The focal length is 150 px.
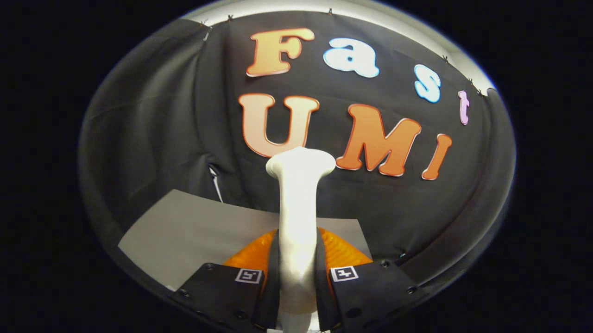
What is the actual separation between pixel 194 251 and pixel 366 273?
0.948 feet

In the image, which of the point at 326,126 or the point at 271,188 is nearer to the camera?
the point at 326,126

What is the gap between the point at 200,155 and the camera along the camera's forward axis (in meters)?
0.672

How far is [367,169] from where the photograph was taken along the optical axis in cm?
60.1

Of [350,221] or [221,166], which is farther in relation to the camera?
[221,166]

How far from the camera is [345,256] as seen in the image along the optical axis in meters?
0.091

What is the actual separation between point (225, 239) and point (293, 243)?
20.7cm

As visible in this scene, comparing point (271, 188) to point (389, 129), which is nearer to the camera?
point (389, 129)

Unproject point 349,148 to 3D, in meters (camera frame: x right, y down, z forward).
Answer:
(0.197, -0.109, 0.577)

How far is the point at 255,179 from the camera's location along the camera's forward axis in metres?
0.734

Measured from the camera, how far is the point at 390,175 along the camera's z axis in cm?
59.0

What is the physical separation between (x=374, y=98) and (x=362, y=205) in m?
0.558

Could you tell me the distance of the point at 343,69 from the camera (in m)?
0.465

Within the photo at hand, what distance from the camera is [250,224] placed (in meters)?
0.296

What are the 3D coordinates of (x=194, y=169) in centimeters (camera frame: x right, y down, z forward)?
(-55.2, -1.6, 65.8)

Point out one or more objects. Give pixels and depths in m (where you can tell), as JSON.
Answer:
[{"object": "white garment steamer", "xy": [299, 212], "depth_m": 0.134}, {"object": "nearby booth wall", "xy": [153, 138]}]

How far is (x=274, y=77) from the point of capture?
509 mm

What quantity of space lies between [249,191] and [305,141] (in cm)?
43.2
